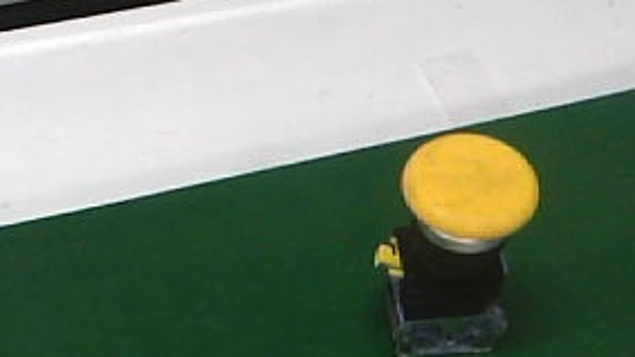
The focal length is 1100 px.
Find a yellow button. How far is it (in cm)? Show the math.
Position in the image: (470, 185)
Endpoints: (402, 187), (537, 187)
Apparent size = 537 - 402 = 135 px
Real size ≈ 3.8 cm
Depth = focal length * real size / apparent size = 1100 * 3.8 / 135 = 31.0 cm
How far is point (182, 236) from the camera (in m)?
0.395
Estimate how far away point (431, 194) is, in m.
0.321
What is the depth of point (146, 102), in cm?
53.2
